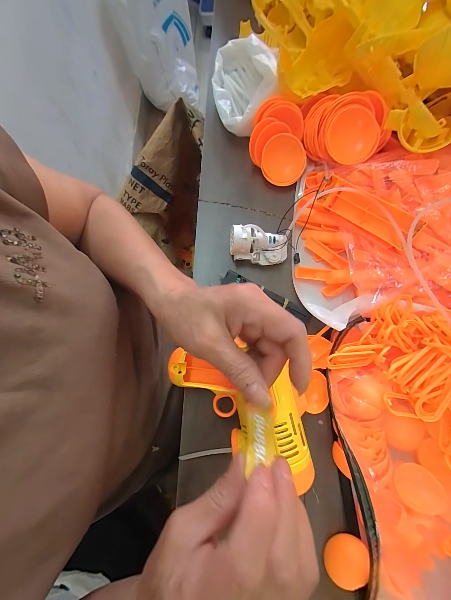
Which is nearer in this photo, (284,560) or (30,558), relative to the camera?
(284,560)

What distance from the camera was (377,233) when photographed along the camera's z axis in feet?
0.864

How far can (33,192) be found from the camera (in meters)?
0.188

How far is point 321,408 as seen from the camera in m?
0.254

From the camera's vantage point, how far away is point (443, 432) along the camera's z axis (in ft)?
0.800

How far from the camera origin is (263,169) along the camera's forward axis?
31.7 cm

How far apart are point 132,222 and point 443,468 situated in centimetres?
40.2

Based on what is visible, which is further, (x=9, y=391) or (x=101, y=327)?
(x=101, y=327)

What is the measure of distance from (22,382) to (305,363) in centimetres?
17.6

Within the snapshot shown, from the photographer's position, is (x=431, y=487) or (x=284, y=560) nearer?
(x=284, y=560)

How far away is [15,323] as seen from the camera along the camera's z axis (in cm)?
14.8

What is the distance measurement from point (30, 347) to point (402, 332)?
31.5 cm

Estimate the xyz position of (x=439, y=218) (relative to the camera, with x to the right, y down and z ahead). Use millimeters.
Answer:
(213, -81, 234)

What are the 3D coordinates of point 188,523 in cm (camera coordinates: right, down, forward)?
(-2.1, 12.9, 14.0)

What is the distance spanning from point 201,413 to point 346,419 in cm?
15.0

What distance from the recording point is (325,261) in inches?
11.76

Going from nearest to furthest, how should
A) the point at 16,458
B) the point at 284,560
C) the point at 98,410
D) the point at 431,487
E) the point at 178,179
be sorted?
the point at 284,560
the point at 16,458
the point at 98,410
the point at 431,487
the point at 178,179

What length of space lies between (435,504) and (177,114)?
2.391ft

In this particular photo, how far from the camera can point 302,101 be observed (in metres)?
0.301

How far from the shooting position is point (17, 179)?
181 millimetres

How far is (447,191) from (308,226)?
0.134 meters

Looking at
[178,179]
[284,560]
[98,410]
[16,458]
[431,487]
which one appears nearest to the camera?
[284,560]

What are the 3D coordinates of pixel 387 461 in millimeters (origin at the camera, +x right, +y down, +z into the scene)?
(153, 153, 227)
